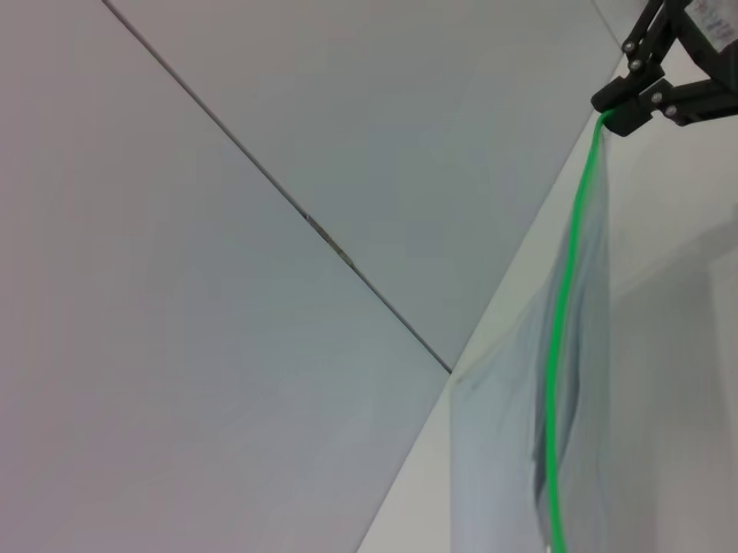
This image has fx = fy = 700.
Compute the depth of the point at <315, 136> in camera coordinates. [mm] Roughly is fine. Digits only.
463
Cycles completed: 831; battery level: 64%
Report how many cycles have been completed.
831 cycles
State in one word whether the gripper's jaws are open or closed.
Closed
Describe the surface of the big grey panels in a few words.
Smooth and plain
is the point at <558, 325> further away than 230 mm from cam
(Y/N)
Y.
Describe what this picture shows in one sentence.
A black robotic gripper at the upper right holds a pale cloth-like item with a bright green line running down it, beside large light grey panels separated by a thin dark seam.
